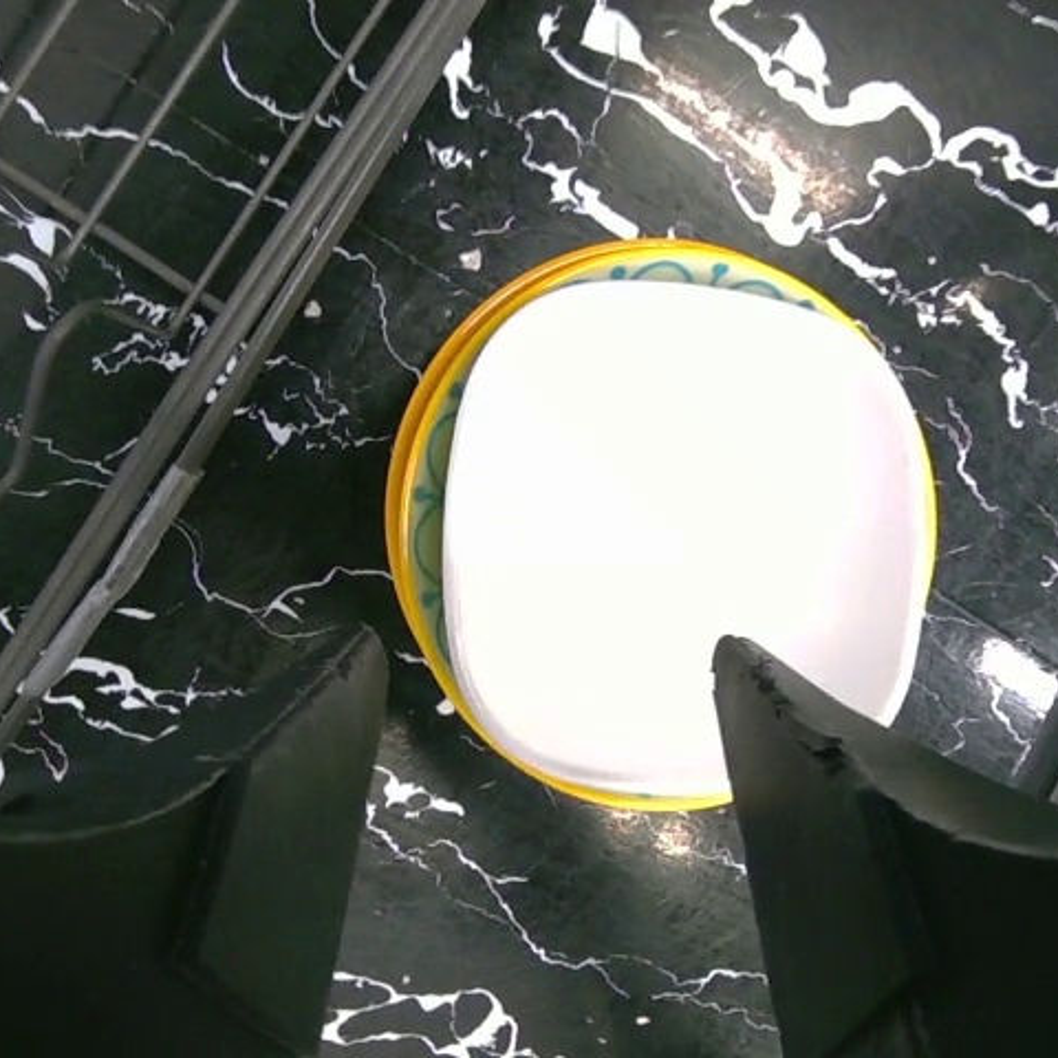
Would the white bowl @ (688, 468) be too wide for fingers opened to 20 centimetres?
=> No.
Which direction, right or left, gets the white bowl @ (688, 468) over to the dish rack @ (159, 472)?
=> left
